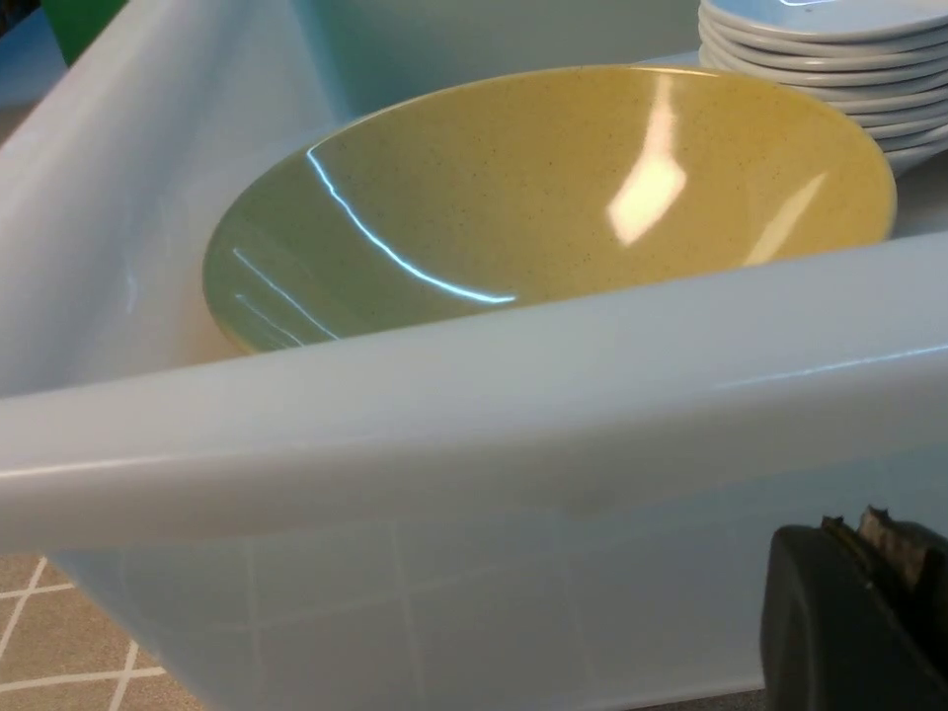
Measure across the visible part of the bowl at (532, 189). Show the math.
Physical size ≈ 21.7 cm
Edge pixels: (208, 245), (862, 130)
Size in pixels = √((862 − 208)² + (245 − 130)²) = 664 px
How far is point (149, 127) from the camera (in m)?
0.28
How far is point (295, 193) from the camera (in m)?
0.34
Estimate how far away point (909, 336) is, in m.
0.13
